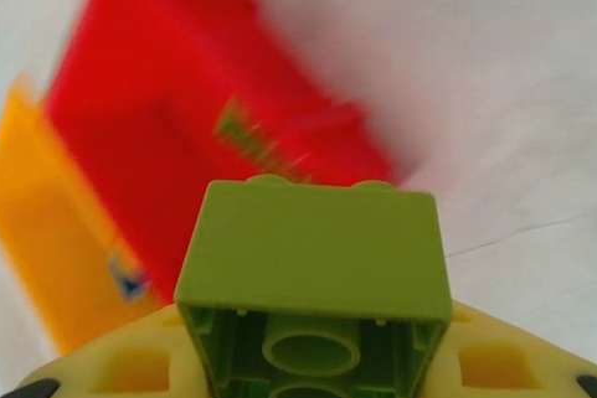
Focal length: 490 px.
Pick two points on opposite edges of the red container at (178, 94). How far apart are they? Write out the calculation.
Real size ≈ 12.8 cm
Edge pixels: (81, 165), (279, 47)
Size in the image = √((279 - 81)² + (165 - 47)²) = 230 px
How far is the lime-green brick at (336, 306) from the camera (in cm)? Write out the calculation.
Real size ≈ 3.2 cm
Edge pixels: (178, 306), (451, 306)
Size in the image = 451 - 178 = 273 px
Depth = focal length · real size / size in the image = 490 · 3.2 / 273 = 5.7 cm
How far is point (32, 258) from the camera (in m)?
0.337
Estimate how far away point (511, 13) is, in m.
0.204
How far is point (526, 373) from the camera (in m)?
0.061
